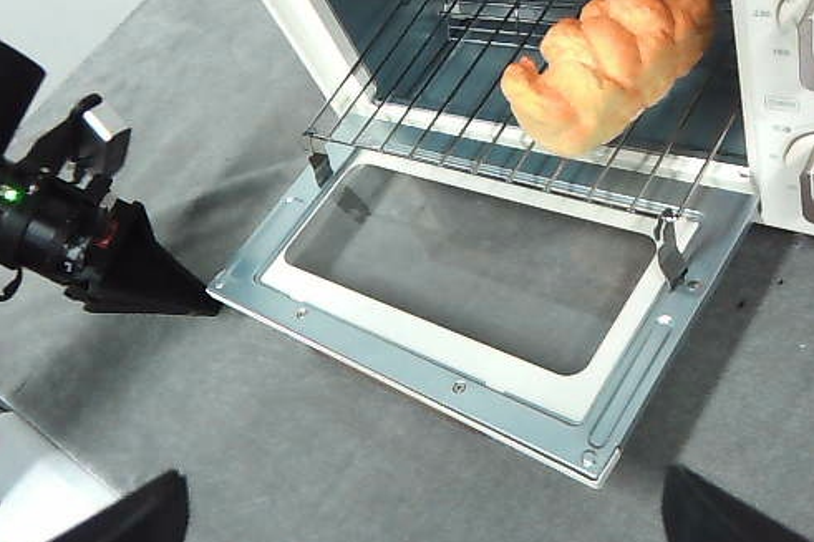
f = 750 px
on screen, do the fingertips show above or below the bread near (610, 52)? In the camera image, the fingertips are below the bread near (610, 52).
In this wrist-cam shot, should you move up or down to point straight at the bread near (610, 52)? Head up to aim at the bread near (610, 52).
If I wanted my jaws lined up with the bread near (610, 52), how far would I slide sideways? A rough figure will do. That's 84 millimeters right.
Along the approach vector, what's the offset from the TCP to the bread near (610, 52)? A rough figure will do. About 254 millimeters along the axis.
